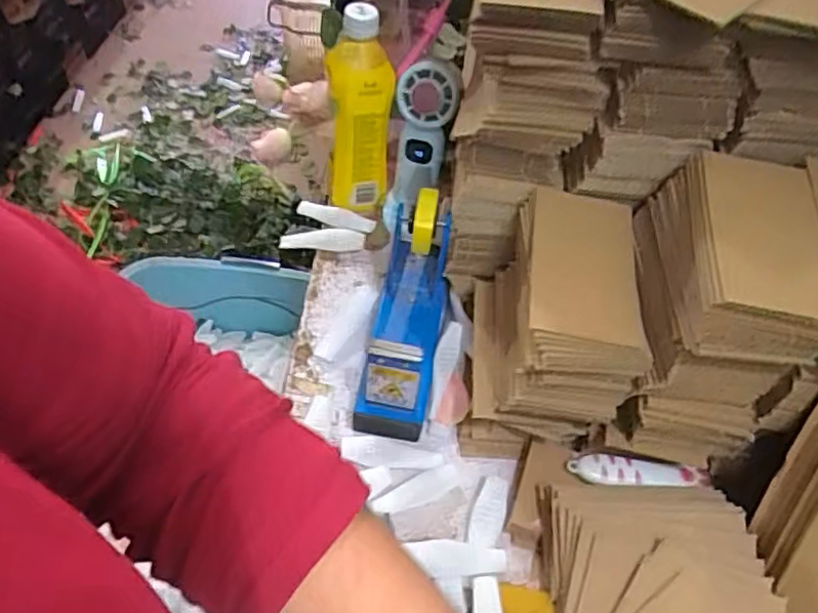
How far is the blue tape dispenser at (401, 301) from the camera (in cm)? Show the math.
Opposite edges: (434, 188), (385, 437)
Real size across the view ≈ 22.3 cm
Apparent size = √((434 − 385)² + (437 − 188)²) = 254 px
Focal length ≈ 650 px
Distance = focal length × real size ÷ apparent size = 650 × 22.3 ÷ 254 = 57.1 cm
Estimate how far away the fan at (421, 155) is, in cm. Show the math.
Opposite edges: (425, 57), (410, 219)
Real size across the view ≈ 17.0 cm
Apparent size = √((425 − 410)² + (219 − 57)²) = 163 px
Distance = focal length × real size ÷ apparent size = 650 × 17.0 ÷ 163 = 67.8 cm
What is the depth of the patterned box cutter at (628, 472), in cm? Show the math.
Opposite edges: (566, 465), (708, 480)
Real size across the view ≈ 11.6 cm
Apparent size = √((708 − 566)² + (480 − 465)²) = 143 px
Distance = focal length × real size ÷ apparent size = 650 × 11.6 ÷ 143 = 52.7 cm
